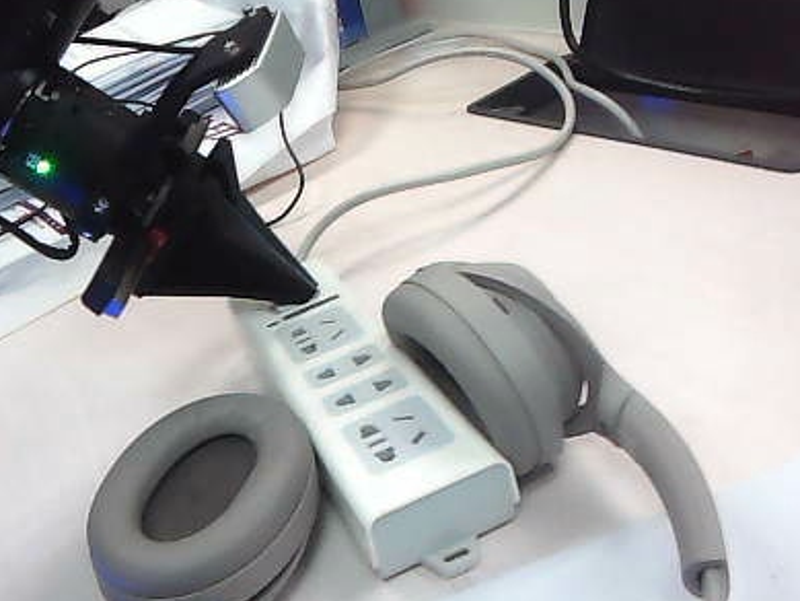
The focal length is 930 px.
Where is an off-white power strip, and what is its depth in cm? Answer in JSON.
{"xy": [420, 486], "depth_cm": 31.9}
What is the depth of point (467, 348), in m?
0.328
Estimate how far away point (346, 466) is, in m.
0.339
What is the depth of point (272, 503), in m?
0.322
